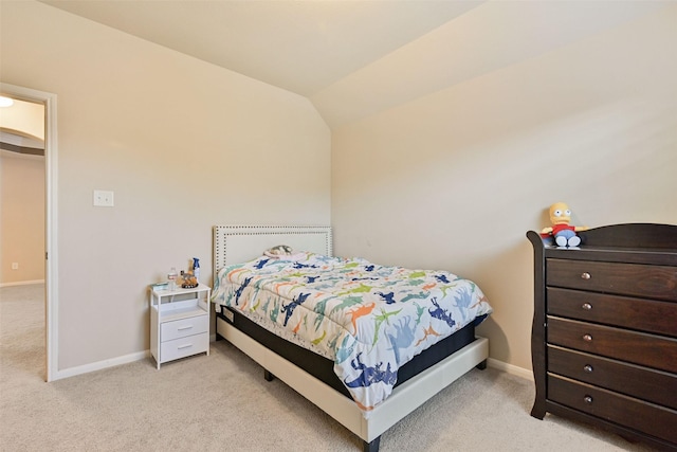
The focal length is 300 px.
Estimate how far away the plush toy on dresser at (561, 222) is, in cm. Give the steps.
Opposite edges: (548, 214), (581, 241)
Physical span ~ 28.2 cm
Apparent span = sqrt((581 - 548)**2 + (241 - 214)**2) = 43 px
Distance = focal length * physical span / apparent span = 300 * 28.2 / 43 = 196.7 cm
